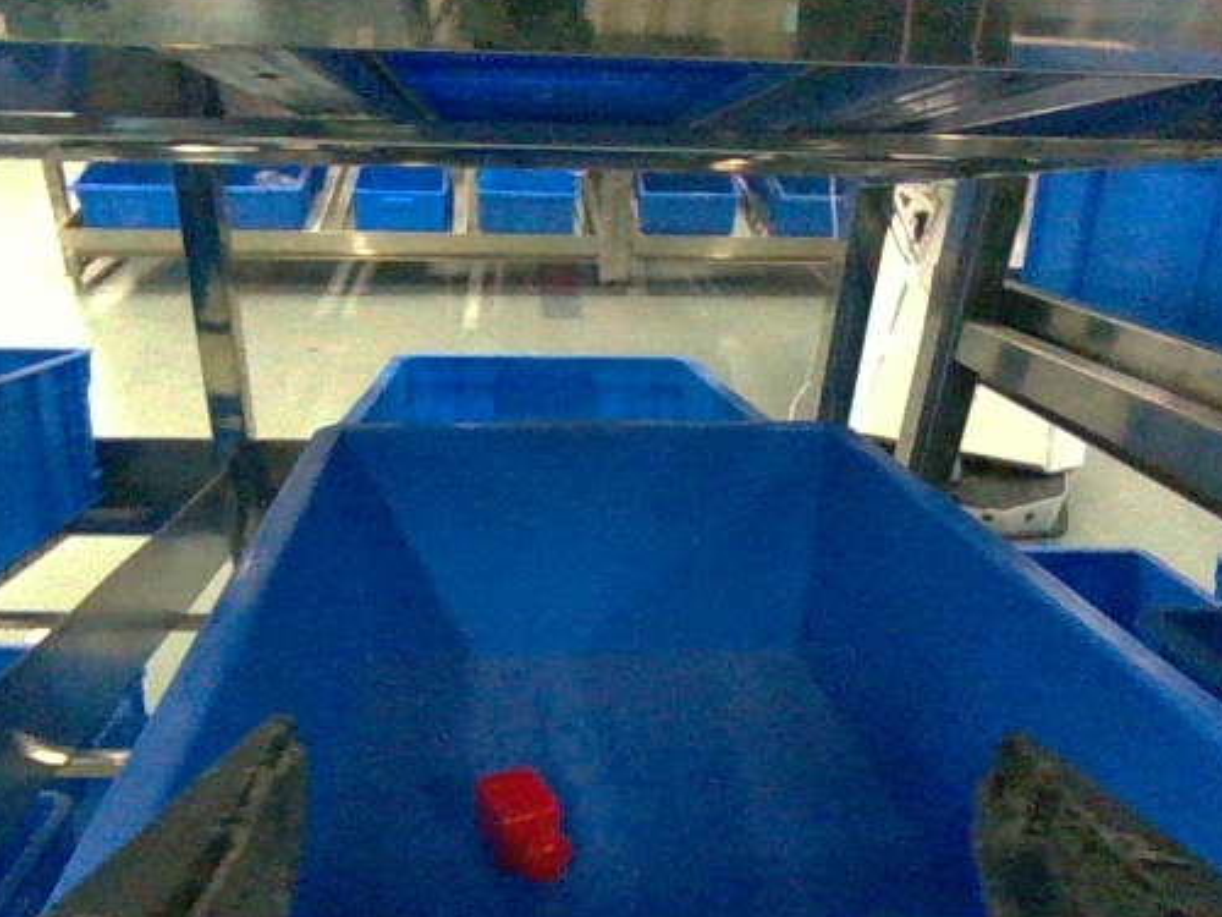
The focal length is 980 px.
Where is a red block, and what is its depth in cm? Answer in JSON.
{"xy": [521, 822], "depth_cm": 47.7}
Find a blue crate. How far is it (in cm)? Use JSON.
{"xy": [1123, 734], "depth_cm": 35.1}
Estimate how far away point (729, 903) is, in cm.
47.9
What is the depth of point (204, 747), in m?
0.31
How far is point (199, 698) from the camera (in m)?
0.32
